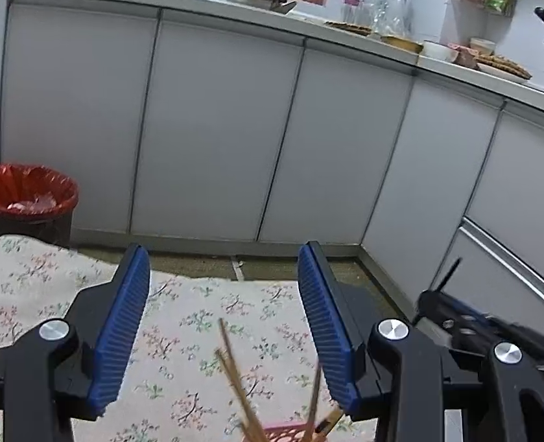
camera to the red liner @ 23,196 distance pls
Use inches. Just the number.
33.3
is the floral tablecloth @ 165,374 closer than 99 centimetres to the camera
Yes
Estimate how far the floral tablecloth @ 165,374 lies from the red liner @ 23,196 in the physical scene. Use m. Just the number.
0.653
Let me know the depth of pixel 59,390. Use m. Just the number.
0.065
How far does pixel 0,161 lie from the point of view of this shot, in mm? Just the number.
892
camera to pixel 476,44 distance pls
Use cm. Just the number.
137.8
